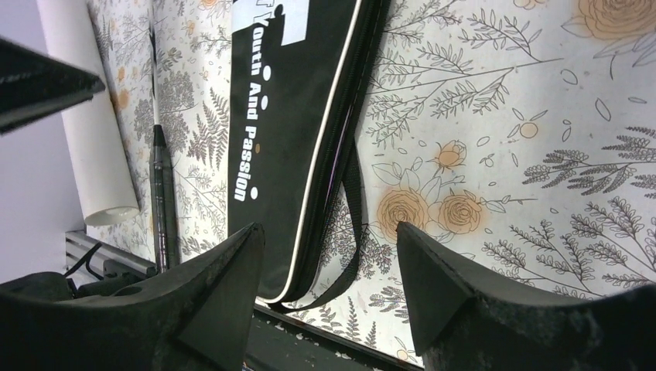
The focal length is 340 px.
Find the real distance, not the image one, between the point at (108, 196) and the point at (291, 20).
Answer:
about 13.7 inches
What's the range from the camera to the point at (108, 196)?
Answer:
about 17.3 inches
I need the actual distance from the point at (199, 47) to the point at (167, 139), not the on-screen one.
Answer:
about 4.9 inches
